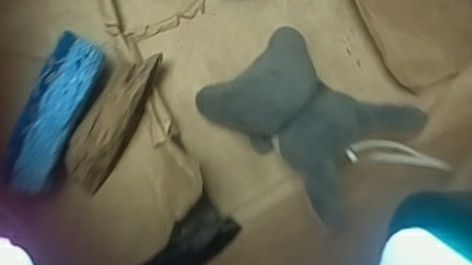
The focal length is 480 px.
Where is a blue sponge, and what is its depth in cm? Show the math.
Position in the image: (72, 74)
Opposite edges: (18, 189), (86, 41)
Size in the image = √((86 - 18)² + (189 - 41)²) = 163 px
Actual size ≈ 6.9 cm
Depth = focal length × actual size / size in the image = 480 × 6.9 / 163 = 20.3 cm
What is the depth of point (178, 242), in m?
0.213
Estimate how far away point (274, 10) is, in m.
0.234
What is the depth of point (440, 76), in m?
0.221
